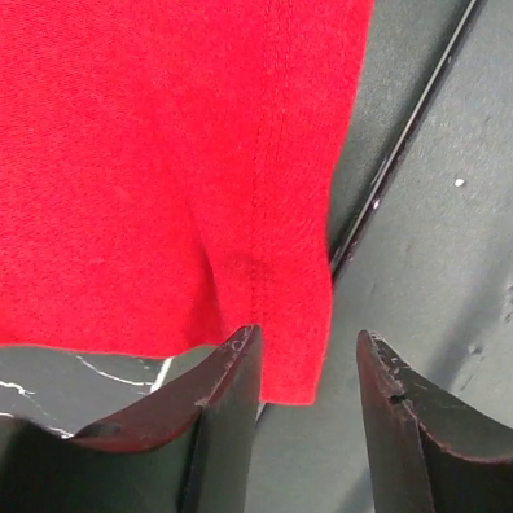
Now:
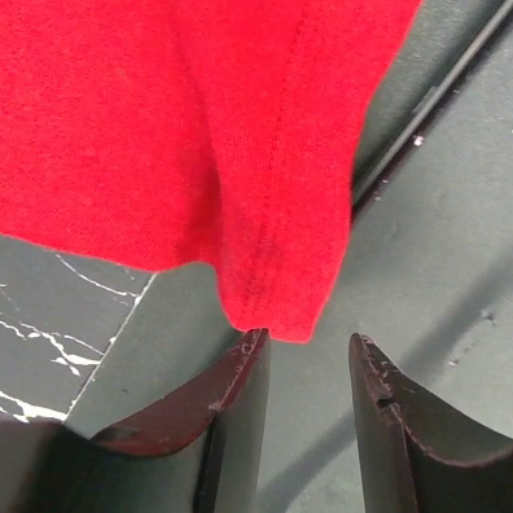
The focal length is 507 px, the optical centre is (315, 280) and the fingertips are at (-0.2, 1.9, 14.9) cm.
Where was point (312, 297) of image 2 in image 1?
[309, 356]
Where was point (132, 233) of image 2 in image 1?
[142, 325]
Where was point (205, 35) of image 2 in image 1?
[183, 148]
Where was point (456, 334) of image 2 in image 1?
[450, 374]
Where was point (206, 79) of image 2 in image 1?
[189, 181]
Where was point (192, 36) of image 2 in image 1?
[173, 151]
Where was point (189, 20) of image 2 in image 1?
[169, 138]
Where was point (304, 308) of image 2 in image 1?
[304, 367]
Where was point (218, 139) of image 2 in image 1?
[205, 228]
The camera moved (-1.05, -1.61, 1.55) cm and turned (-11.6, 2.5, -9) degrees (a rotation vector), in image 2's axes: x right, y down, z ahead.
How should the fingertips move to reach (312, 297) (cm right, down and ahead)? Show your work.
Match in image 1: (309, 356)
Lens distortion: small
Corrected for the turn = (309, 356) rotated by (11.6, -2.5, 9) degrees = (283, 250)
Shift in y = 250 - 297 = -47 px
Pixels from centre = 250 - 280 = -30 px
Depth = (focal length × move down - pixels from centre × move ahead) / shift = (507 × (-1.61) - (-30) × 1.55) / (-47) = (-816.27 - (-46.5)) / (-47) = -769.77 / (-47) = 16.4 cm
Right of the camera = (x - centre x) × depth / focal length = (312 - 315) × 16.4 / 507 = -0.1 cm
Down from the camera = (y - centre y) × depth / focal length = (297 - 280) × 16.4 / 507 = 0.5 cm
Offset = (right, down, depth) - fingertips = (-0.1, 0.5, 16.4) - (-0.2, 1.9, 14.9) = (0.1, -1.4, 1.5) cm
If I closed now, would that point be between the fingertips? no
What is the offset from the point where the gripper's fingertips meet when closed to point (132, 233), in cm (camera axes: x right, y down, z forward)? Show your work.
Match in image 1: (142, 325)
Lens distortion: small
Corrected for the turn = (142, 325) rotated by (11.6, -2.5, 9) degrees = (119, 192)
Shift in y = 192 - 233 = -41 px
Pixels from centre = 192 - 280 = -88 px
Depth = (focal length × move down - pixels from centre × move ahead) / shift = (507 × (-1.61) - (-88) × 1.55) / (-41) = (-816.27 - (-136.4)) / (-41) = -679.87 / (-41) = 16.6 cm
Right of the camera = (x - centre x) × depth / focal length = (132 - 315) × 16.6 / 507 = -6.0 cm
Down from the camera = (y - centre y) × depth / focal length = (233 - 280) × 16.6 / 507 = -1.5 cm
Offset = (right, down, depth) - fingertips = (-6.0, -1.5, 16.6) - (-0.2, 1.9, 14.9) = (-5.8, -3.4, 1.7) cm
If I closed now, would that point be between the fingertips? no
